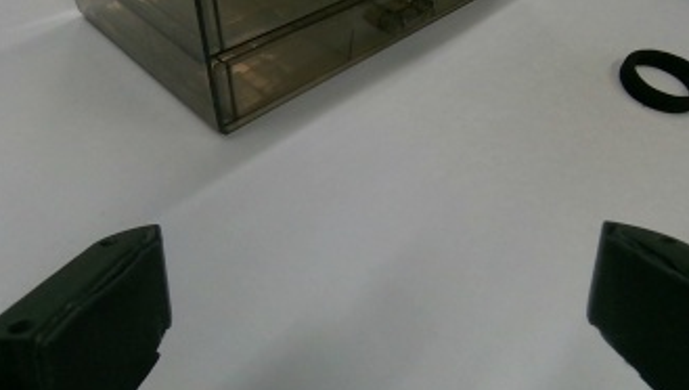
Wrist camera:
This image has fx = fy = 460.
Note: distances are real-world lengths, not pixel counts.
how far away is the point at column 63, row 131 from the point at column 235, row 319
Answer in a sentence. The direct distance between the point at column 235, row 319 and the point at column 63, row 131 works out to 0.121 metres.
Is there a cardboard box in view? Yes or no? no
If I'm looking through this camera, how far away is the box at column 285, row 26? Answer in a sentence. The distance between the lens and the box at column 285, row 26 is 0.191 metres.
